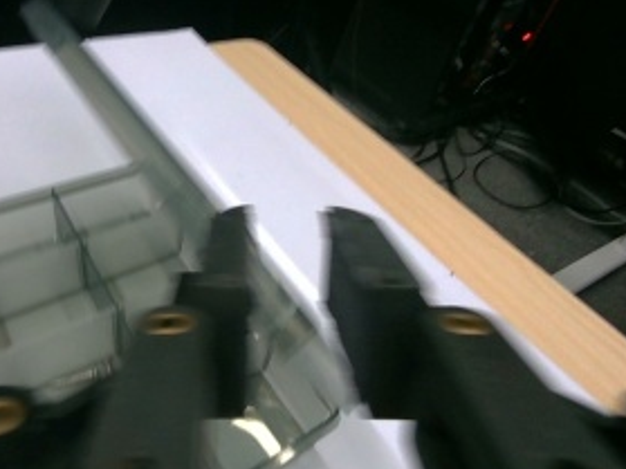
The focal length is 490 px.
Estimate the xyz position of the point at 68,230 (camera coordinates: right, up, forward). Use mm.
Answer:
(-139, 2, 262)

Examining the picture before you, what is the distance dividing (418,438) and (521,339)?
292 mm

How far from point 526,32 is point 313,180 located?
1700 mm

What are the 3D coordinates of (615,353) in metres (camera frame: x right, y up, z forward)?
(0.214, -0.085, 0.381)

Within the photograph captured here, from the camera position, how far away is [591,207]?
1693 mm

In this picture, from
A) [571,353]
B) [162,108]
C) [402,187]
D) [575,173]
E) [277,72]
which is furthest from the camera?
[575,173]

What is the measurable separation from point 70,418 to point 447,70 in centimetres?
165.5

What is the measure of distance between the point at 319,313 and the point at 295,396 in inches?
2.73

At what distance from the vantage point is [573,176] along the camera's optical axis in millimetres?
1687

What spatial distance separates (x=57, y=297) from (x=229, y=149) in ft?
0.636

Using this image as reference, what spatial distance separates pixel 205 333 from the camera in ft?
0.223

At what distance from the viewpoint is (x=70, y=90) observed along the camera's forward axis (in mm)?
411

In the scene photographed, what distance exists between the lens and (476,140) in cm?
184.9

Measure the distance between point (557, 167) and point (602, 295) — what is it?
50.4 centimetres

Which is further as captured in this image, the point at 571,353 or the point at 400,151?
the point at 400,151

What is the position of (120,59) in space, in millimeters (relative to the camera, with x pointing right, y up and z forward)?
(-195, 178, 467)

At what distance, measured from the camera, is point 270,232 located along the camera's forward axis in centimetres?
35.0

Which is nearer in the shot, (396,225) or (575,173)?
(396,225)

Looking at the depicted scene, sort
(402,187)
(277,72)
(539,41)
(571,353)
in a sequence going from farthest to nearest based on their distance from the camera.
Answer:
1. (539,41)
2. (277,72)
3. (402,187)
4. (571,353)

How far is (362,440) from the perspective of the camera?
26.0 cm

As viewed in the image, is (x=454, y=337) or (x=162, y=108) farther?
(x=162, y=108)

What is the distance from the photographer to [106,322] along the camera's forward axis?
0.749 feet

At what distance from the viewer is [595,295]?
4.632ft
